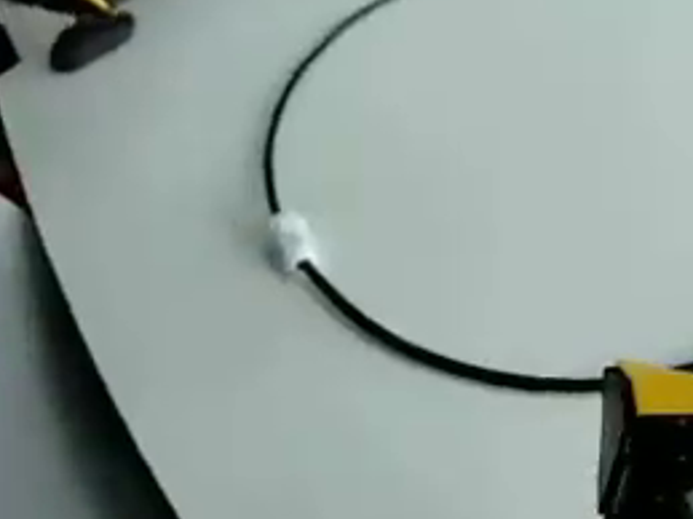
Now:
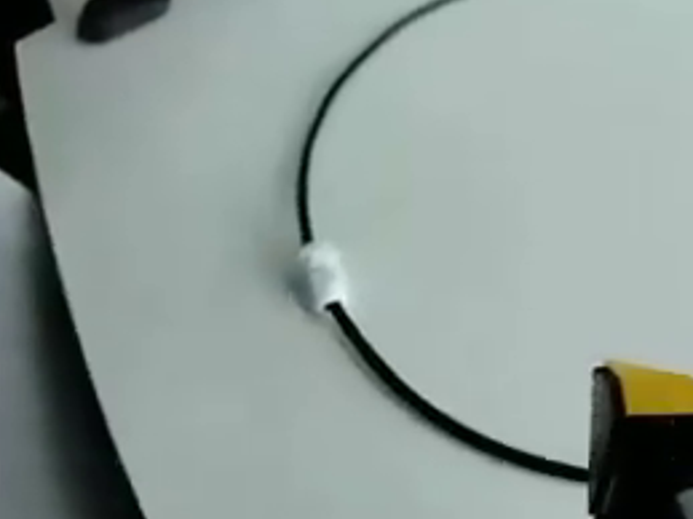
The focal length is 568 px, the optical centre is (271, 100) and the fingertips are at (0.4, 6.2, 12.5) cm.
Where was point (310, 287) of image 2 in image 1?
[282, 252]
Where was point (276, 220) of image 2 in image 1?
[247, 201]
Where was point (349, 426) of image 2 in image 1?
[328, 368]
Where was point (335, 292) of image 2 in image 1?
[304, 253]
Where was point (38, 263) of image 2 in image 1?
[36, 270]
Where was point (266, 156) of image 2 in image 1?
[233, 149]
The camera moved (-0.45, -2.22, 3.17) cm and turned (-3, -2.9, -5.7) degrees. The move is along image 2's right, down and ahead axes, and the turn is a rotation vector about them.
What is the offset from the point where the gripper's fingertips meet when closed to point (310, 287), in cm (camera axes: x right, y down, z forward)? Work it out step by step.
In image 1: (282, 252)
Lens distortion: small
With the camera's turn undone = (282, 252) rotated by (3, 2.9, 5.7) degrees = (297, 223)
Shift in y = 223 - 287 = -64 px
Pixels from centre = 223 - 100 = 123 px
Depth = (focal length * move down - pixels from centre * move ahead) / shift = (568 * (-2.22) - 123 * 3.17) / (-64) = (-1260.96 - 389.91) / (-64) = -1650.87 / (-64) = 25.8 cm
Right of the camera ≈ 1.9 cm
Down from the camera ≈ 8.9 cm
Offset = (right, down, depth) - fingertips = (1.9, 8.9, 25.8) - (0.4, 6.2, 12.5) = (1.5, 2.7, 13.3) cm
Is that point where the fingertips would close? no
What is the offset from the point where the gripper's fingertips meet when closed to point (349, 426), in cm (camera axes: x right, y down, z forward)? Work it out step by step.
In image 1: (328, 368)
Lens distortion: too large to triangulate
Depth by eye ≈ 20.0 cm
Right of the camera ≈ 3.1 cm
Down from the camera ≈ 13.1 cm
Offset = (right, down, depth) - fingertips = (3.1, 13.1, 20.0) - (0.4, 6.2, 12.5) = (2.7, 6.9, 7.5) cm
Is that point where the fingertips would close? no
